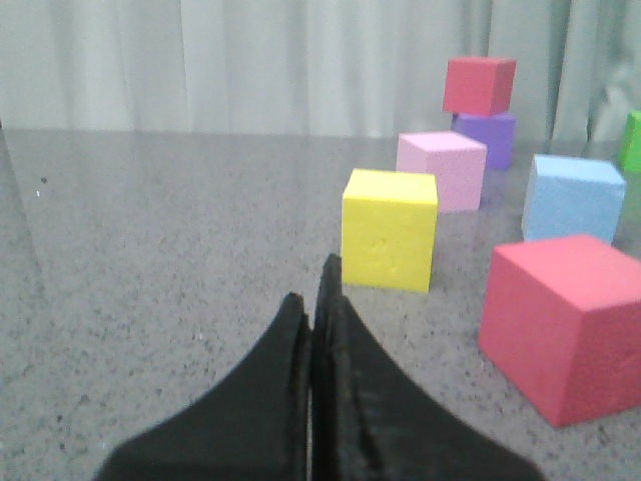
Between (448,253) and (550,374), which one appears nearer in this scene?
(550,374)

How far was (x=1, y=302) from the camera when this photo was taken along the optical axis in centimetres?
30.6

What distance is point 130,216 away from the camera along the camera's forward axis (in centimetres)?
44.1

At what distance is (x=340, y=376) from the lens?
0.09 metres

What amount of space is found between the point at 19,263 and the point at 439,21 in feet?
1.97

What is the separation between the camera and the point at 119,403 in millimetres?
228

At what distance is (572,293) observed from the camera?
21.0 centimetres

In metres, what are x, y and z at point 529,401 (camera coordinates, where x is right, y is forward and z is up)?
(0.098, 0.234, -0.086)

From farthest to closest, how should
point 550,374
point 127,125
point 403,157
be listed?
1. point 127,125
2. point 403,157
3. point 550,374

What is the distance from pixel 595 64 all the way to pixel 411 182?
1.817 feet

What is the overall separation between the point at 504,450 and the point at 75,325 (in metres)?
0.28

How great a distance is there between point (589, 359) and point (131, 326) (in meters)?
0.23

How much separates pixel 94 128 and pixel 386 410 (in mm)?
803

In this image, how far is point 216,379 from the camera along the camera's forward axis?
24.4cm

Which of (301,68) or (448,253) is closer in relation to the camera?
(448,253)

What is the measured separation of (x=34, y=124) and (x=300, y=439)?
840 millimetres

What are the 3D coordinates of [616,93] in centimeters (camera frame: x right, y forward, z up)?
(43.7, 73.3, 18.4)

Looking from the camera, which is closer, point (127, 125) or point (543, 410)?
point (543, 410)

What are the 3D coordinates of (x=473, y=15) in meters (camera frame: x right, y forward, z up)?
(0.214, 0.697, 0.285)

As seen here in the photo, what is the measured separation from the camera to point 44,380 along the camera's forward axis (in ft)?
0.79

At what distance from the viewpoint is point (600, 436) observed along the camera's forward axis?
0.21 meters

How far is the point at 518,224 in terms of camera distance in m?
0.44

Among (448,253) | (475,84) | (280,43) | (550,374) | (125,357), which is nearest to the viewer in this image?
(550,374)
